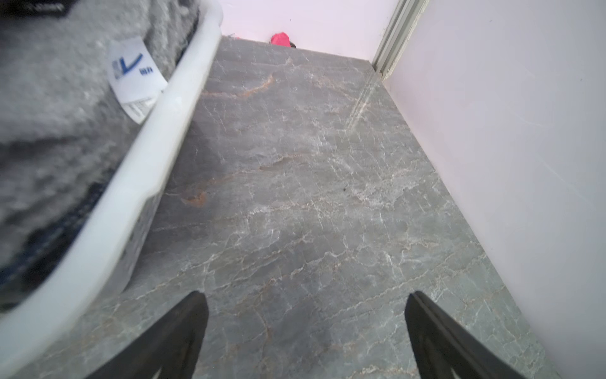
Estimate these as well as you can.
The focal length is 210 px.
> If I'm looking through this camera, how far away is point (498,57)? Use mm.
296
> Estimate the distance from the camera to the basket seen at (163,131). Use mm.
104
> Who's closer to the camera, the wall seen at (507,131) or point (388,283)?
point (388,283)
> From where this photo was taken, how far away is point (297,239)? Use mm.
200
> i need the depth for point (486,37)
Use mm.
311
